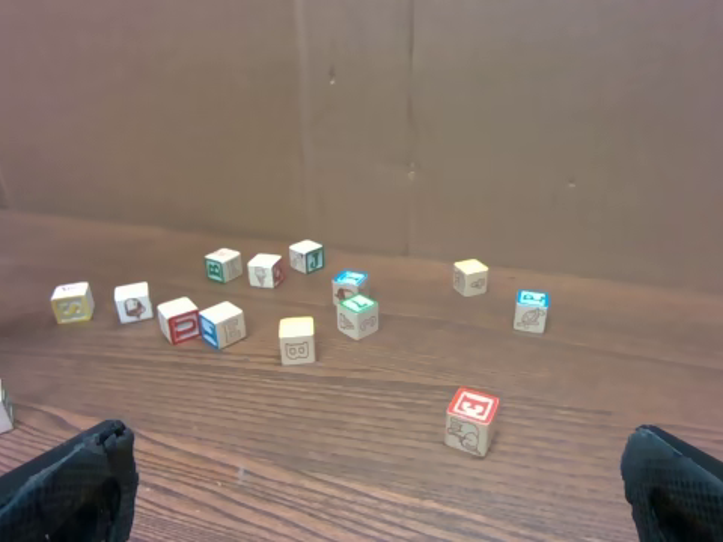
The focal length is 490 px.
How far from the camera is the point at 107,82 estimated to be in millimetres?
734

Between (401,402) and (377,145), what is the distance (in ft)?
1.132

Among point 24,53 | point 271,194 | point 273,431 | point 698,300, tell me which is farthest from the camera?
point 24,53

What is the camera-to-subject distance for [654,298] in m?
0.528

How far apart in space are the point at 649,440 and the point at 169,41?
73.7 cm

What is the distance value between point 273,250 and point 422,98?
0.936 ft

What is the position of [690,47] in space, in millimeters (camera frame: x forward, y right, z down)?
(458, 325, -221)

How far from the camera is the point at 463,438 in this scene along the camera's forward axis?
0.331m

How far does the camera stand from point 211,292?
0.569 m

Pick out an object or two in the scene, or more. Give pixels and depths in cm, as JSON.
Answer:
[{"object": "cardboard wall", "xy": [517, 122], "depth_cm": 54.3}, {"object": "red-topped cube", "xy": [470, 419], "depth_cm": 32.2}]

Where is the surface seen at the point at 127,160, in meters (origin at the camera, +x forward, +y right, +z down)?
(0.782, -0.365, -0.173)

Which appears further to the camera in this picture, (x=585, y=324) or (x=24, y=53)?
(x=24, y=53)

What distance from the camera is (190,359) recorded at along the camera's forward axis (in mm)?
450

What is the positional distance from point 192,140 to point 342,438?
0.528 meters

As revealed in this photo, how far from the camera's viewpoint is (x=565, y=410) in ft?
1.212

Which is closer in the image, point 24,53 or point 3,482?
point 3,482

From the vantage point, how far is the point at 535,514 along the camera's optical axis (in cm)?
28.8

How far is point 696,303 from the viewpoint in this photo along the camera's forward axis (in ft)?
1.701
